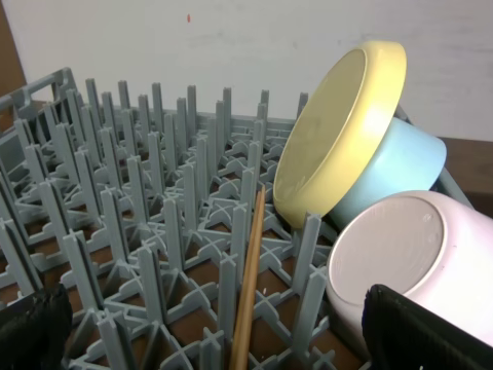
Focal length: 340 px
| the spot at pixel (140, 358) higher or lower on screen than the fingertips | lower |
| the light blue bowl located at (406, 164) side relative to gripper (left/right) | right |
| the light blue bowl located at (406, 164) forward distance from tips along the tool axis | 0.172 meters |
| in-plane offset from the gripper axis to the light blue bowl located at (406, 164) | right: 0.152 meters, down: 0.029 meters |
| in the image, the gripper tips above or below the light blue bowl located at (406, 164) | below |
